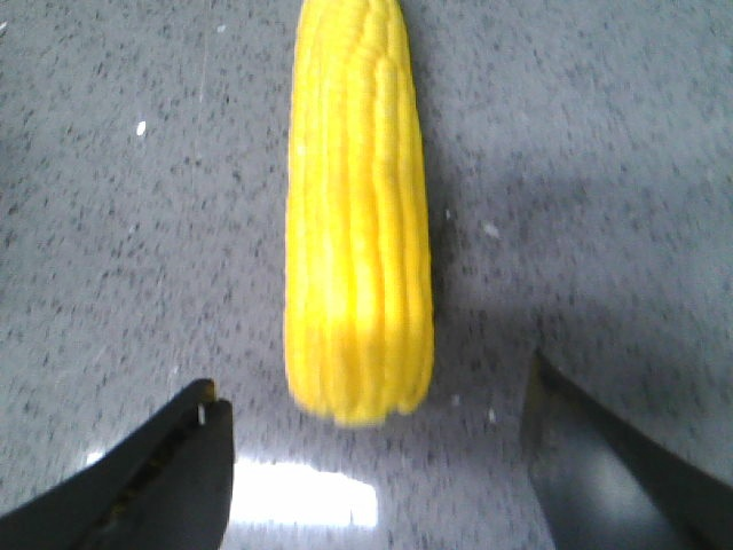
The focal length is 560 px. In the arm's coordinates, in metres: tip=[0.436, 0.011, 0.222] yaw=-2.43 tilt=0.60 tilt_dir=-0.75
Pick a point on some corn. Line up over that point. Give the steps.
Corn: pixel (357, 327)
Going straight down, the gripper lands at: (392, 409)
Offset right in the picture ≈ -0.010 m
Offset up in the picture ≈ 0.026 m
Picture right, in the arm's axes = (cos(yaw), sin(yaw)) = (cos(-2.43), sin(-2.43)) = (-0.757, -0.653)
Picture up, in the arm's axes = (-sin(yaw), cos(yaw)) = (0.653, -0.757)
Move = offset right × picture right + offset up × picture up = -0.010 × (-0.757, -0.653) + 0.026 × (0.653, -0.757) = (0.025, -0.013) m
New position = tip + move = (0.436, 0.011) + (0.025, -0.013) = (0.461, -0.002) m
Distance to move = √(0.025² + (-0.013)²) = 0.028 m
Lined up before the move (within 0.02 m)? 0.028 ≥ 0.02, so no
